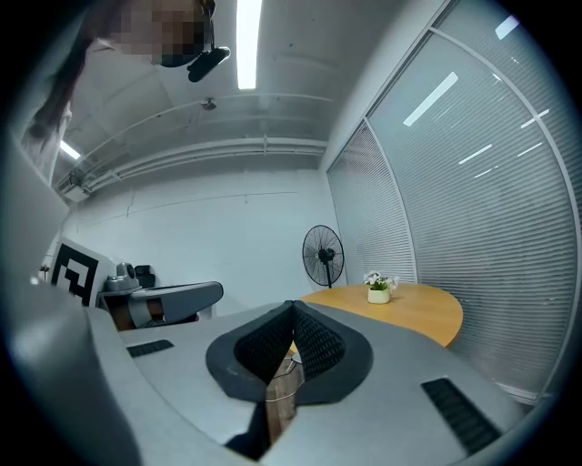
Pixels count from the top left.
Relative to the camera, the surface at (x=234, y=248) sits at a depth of 1.947 m.
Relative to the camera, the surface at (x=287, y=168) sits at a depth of 2.403 m.
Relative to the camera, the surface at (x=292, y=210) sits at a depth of 2.224 m.
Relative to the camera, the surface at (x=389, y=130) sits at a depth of 0.921 m.
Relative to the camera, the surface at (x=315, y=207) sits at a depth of 2.300 m.
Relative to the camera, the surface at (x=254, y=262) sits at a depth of 1.961 m.
